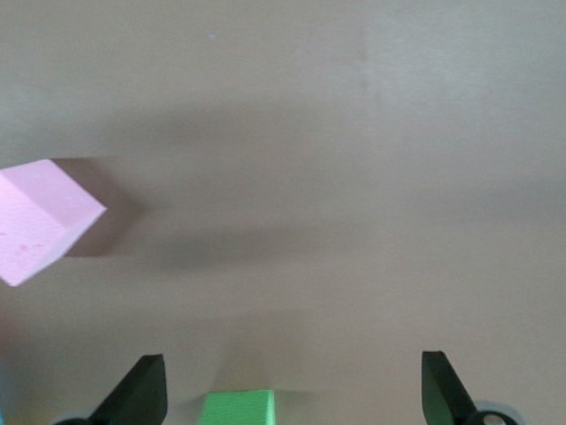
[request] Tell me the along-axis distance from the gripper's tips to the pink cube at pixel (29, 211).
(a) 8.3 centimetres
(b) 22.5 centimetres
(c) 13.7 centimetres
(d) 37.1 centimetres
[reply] c
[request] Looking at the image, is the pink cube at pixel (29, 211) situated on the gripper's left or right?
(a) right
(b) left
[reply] b
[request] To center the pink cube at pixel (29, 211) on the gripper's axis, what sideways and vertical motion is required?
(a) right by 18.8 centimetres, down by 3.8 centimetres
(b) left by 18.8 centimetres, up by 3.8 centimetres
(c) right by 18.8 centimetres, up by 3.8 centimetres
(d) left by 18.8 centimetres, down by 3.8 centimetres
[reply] b
